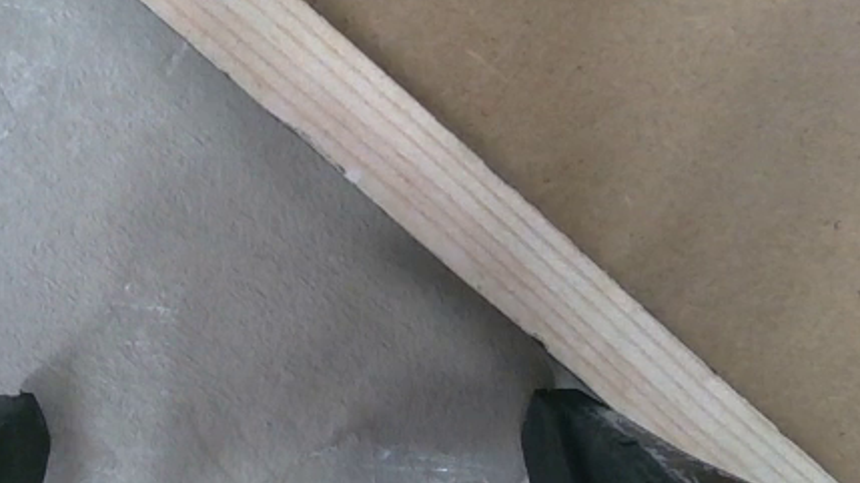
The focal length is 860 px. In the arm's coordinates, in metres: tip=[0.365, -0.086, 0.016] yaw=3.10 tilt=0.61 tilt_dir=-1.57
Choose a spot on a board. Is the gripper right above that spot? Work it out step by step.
Board: pixel (754, 139)
Spot straight below the gripper: (289, 407)
Gap right in the image ≈ 0.072 m
Gap up in the image ≈ 0.047 m
Image right, in the arm's axes = (cos(yaw), sin(yaw)) = (cos(3.10), sin(3.10)) = (-0.999, 0.042)
Image up, in the arm's axes = (-sin(yaw), cos(yaw)) = (-0.042, -0.999)
Move = gap right · image right + gap up · image up = 0.072 · (-0.999, 0.042) + 0.047 · (-0.042, -0.999) = (-0.074, -0.044) m
Goal = tip + move = (0.365, -0.086) + (-0.074, -0.044) = (0.291, -0.130) m
Length of the move = √((-0.074)² + (-0.044)²) = 0.086 m
Lined up (within 0.02 m)? 0.086 ≥ 0.02, so no
